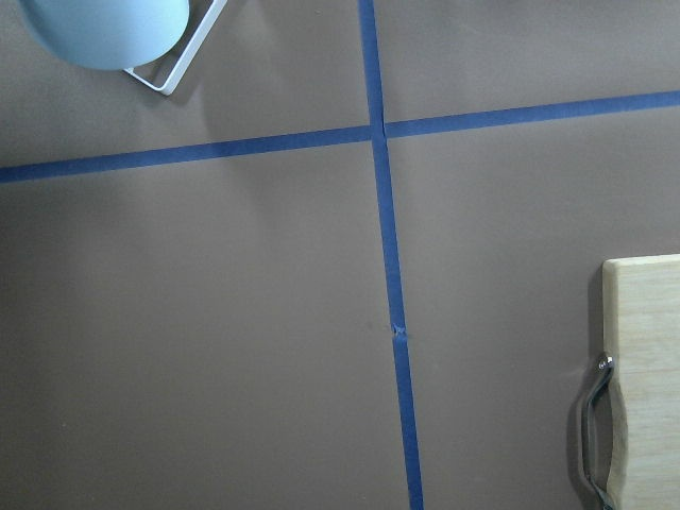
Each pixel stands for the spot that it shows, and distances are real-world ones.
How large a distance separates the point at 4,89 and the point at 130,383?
0.692 ft

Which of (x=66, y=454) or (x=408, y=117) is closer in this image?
(x=408, y=117)

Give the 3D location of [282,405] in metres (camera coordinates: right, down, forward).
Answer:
(-0.040, 0.102, 0.341)

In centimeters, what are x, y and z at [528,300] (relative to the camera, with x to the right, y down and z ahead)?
(12.7, 2.9, 33.3)

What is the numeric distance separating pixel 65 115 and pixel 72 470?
0.244m

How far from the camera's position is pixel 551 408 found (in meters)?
0.340

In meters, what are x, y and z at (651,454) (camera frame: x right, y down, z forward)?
(0.207, 0.131, 0.327)

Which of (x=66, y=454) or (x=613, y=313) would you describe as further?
(x=66, y=454)

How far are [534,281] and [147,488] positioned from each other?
304mm

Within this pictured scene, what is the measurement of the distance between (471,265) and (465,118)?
9.6 cm

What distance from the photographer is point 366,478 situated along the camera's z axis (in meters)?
0.346

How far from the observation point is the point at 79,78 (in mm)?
321

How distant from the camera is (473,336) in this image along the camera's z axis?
33.6cm

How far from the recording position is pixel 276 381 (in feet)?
1.113

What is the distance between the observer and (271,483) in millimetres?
346

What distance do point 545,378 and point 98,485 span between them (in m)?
0.320

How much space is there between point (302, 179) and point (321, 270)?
2.44 inches

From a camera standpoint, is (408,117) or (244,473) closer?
(408,117)

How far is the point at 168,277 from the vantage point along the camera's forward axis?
33.3cm

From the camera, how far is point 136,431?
34.3cm

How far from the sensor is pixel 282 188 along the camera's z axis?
32.7 centimetres
